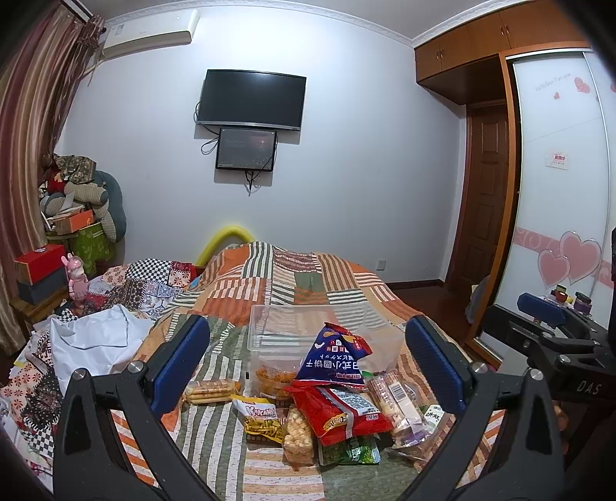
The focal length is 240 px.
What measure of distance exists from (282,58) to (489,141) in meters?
1.943

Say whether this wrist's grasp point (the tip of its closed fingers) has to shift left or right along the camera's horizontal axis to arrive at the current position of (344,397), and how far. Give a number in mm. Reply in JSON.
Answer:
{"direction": "right", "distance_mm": 43}

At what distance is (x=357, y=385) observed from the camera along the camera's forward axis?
0.834 feet

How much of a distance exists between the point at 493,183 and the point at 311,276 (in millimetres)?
1929

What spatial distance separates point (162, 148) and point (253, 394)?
1681mm

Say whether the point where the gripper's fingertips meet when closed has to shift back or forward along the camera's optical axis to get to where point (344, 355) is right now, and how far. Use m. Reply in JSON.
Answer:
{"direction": "forward", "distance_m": 0.143}

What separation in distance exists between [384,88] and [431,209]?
3.952 ft

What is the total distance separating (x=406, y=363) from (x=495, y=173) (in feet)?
6.838

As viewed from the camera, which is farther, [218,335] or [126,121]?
[126,121]

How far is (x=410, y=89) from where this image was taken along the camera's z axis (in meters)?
1.644

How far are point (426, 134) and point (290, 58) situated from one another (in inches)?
53.48

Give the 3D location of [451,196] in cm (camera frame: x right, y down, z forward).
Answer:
(146.8, -53.7, 207.1)

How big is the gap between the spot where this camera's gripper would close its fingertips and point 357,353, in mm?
193

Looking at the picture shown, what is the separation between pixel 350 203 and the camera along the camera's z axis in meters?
1.814

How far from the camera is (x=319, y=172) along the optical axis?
66.17 inches

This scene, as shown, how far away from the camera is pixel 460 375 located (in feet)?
0.201

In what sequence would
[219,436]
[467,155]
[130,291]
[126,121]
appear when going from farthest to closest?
[467,155]
[126,121]
[130,291]
[219,436]

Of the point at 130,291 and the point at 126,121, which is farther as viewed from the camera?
the point at 126,121

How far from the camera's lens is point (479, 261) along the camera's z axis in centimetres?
178.3

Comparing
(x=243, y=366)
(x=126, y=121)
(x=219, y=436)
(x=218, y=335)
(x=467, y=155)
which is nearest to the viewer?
(x=219, y=436)

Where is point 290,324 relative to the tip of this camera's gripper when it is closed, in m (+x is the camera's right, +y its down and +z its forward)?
(-0.039, 0.127, 0.359)

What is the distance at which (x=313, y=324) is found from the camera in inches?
19.22

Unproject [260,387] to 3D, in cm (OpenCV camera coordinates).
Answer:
(-7.0, 19.8, 29.4)

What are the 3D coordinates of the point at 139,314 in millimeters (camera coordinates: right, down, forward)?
(-608, 234, 667)

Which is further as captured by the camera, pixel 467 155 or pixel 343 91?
pixel 467 155

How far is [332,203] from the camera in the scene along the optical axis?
1.775 metres

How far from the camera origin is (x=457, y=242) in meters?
2.069
